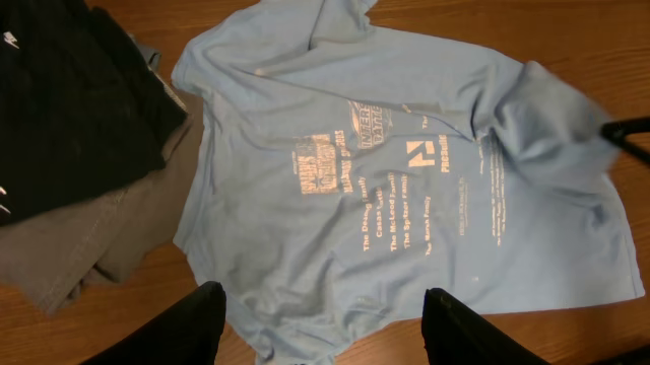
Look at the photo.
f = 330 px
Is the fingertip distance to the grey garment at [404, 157] shorter than 0.8m?
yes

Which direction, left or right, aligns the end effector with the black garment at [91, 117]?
left

Is the black garment at [91, 117] still farther away than 0.1m along the line the tool tip is pointing?
yes

